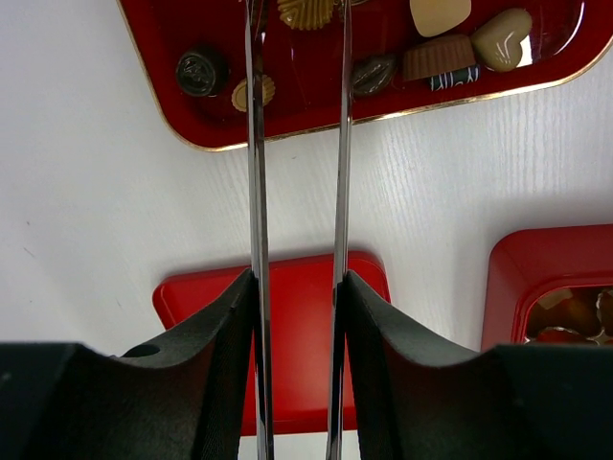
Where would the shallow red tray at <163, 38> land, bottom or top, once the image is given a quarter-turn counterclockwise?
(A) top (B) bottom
B
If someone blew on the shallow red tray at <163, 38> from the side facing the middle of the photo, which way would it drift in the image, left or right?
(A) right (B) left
B
